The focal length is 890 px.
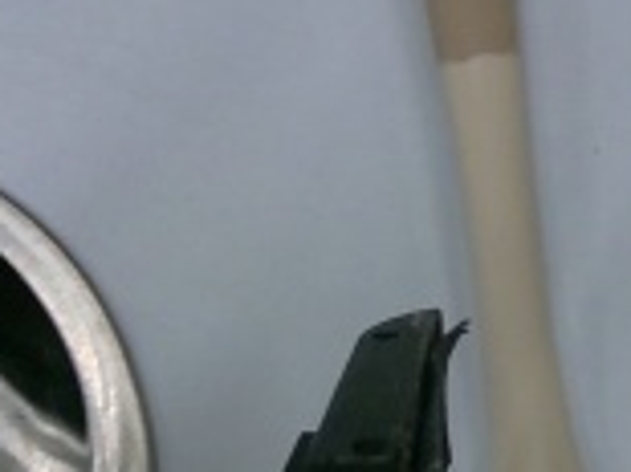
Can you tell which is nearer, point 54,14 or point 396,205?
point 396,205

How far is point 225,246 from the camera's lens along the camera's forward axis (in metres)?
0.182

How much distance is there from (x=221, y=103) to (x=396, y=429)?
122 mm

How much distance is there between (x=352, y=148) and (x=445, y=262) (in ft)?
0.098

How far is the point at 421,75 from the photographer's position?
0.182m

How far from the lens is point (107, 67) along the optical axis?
195 millimetres

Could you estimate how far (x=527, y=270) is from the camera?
16.5cm

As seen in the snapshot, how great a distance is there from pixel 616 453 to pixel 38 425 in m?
0.109

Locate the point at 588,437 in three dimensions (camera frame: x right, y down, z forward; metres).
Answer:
(0.052, 0.038, 0.160)

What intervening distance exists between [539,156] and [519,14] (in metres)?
0.030

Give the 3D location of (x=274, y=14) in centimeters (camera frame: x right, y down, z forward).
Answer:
(-0.7, -4.5, 19.1)

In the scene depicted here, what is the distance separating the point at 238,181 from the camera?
184mm

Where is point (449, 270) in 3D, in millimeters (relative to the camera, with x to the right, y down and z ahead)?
(26, 7, 172)

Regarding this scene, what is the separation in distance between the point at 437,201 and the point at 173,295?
55 millimetres

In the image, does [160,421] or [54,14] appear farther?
[54,14]

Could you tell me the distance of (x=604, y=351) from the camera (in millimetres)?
163

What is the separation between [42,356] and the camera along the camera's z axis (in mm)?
182

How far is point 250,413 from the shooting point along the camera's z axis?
17.3 centimetres

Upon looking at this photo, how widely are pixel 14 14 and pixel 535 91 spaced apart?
0.353ft

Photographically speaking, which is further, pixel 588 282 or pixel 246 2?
pixel 246 2

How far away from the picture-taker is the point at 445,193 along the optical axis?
17.6cm
